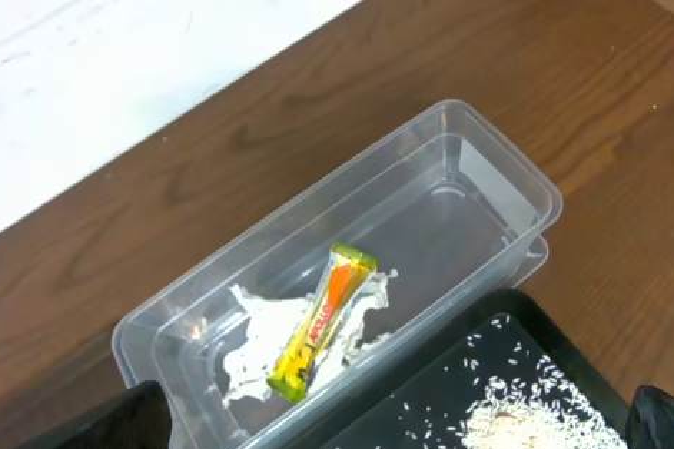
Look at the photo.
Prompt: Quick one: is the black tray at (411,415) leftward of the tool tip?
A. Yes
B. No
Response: B

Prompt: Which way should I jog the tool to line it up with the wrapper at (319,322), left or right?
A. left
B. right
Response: A

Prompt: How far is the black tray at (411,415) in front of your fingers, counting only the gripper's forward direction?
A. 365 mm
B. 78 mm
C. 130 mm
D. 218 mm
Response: D

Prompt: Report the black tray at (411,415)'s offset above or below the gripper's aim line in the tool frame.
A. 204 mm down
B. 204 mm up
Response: A

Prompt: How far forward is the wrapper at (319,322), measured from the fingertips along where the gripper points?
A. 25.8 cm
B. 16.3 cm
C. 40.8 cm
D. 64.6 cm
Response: A

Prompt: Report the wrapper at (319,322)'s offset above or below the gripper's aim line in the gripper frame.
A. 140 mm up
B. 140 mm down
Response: B

